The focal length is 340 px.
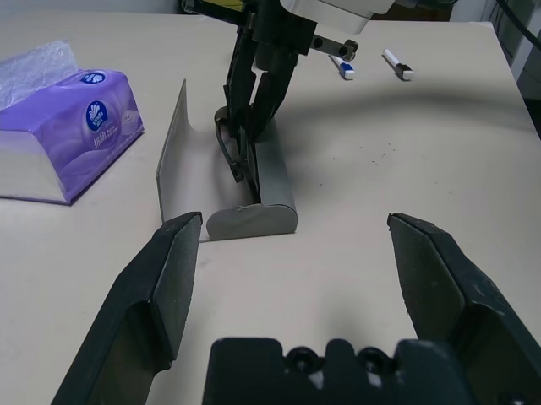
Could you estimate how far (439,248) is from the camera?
0.091 m

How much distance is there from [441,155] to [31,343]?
311mm

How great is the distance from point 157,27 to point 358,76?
515mm

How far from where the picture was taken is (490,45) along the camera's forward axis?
1.655 ft

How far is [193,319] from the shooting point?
6.85 inches

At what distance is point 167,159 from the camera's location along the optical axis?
21.9 cm

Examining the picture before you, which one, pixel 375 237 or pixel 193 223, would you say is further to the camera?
pixel 375 237

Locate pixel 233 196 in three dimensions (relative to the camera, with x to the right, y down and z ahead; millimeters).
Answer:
(-28, -4, 250)

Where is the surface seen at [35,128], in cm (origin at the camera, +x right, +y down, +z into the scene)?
(-15.7, -4.8, 22.0)

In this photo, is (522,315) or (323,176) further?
(323,176)

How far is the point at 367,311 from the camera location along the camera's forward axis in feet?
0.562

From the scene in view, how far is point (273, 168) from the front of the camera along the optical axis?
23.4 cm

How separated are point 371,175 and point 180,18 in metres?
0.729

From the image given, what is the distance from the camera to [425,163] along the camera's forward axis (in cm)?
27.2

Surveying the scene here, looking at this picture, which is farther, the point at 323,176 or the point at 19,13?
the point at 19,13

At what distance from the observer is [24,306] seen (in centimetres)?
18.5

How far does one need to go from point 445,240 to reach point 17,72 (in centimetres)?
31.7

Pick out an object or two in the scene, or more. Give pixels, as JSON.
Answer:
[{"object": "open grey glasses case", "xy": [190, 173]}]
